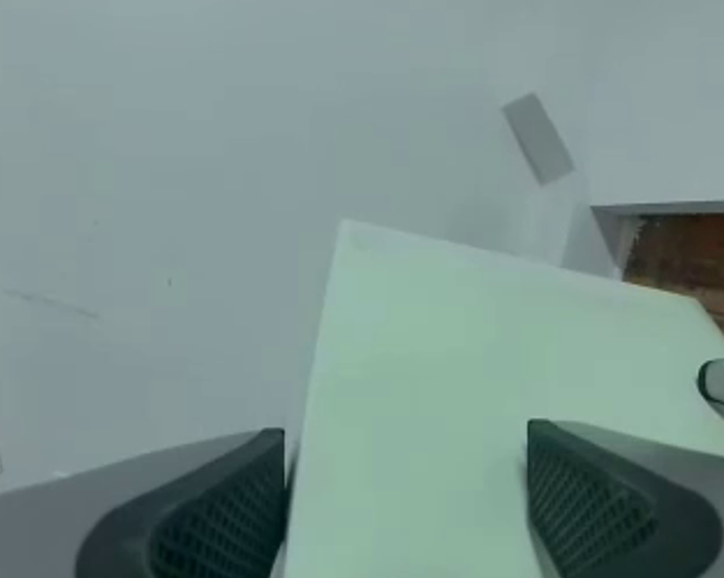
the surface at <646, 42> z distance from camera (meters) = 0.542
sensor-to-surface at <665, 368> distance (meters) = 0.130
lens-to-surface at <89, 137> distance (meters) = 0.644
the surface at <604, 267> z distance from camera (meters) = 0.761
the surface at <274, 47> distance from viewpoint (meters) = 0.677
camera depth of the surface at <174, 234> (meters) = 0.713
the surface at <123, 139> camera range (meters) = 0.660
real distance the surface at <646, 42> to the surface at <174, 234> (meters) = 1.161
